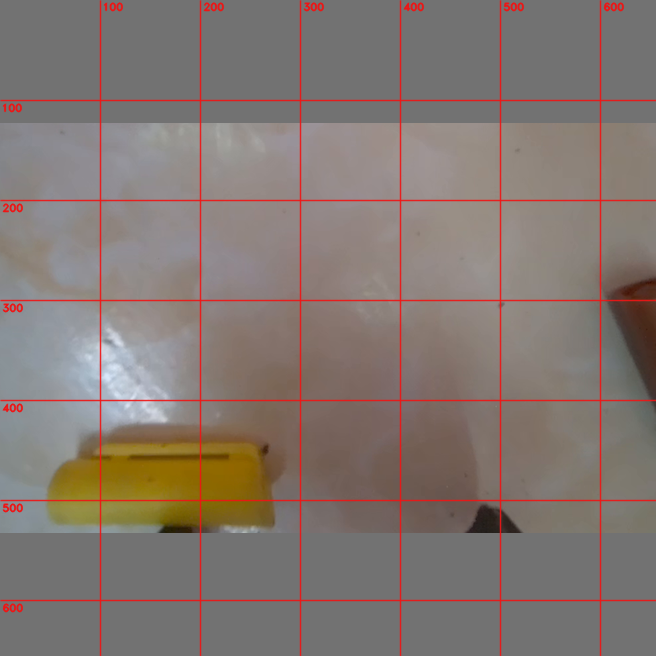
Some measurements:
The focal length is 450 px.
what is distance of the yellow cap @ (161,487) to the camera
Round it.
0.09 m.

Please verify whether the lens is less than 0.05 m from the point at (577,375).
No.

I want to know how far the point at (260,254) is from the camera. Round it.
0.09 m.

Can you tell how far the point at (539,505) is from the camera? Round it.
0.11 m.

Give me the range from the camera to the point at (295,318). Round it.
0.09 m.

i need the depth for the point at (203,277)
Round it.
0.09 m.

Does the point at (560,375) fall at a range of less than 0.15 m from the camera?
Yes.

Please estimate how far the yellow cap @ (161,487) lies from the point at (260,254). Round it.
0.05 m.

